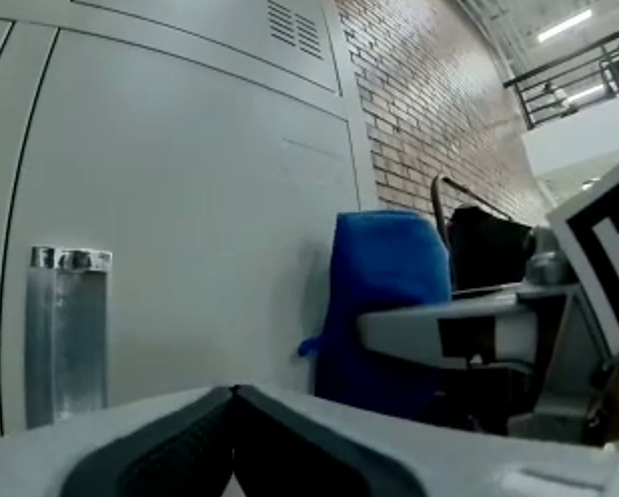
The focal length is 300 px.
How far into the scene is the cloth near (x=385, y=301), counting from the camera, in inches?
The cloth near (x=385, y=301) sits about 7.5 inches away.
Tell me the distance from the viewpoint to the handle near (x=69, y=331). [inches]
Approximately 4.6 inches.
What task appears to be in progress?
Possibly operating a pale cabinet or locker
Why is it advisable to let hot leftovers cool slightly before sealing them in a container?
Letting them cool slightly reduces trapped steam, which would otherwise condense and make the food soggy.
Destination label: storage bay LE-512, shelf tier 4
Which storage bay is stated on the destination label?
LE-512
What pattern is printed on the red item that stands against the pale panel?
The item against the pale panel is blue rather than red, and it has no evident printed pattern.
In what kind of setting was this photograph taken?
It was taken indoors, in a large space with a brick wall and a railing overhead.
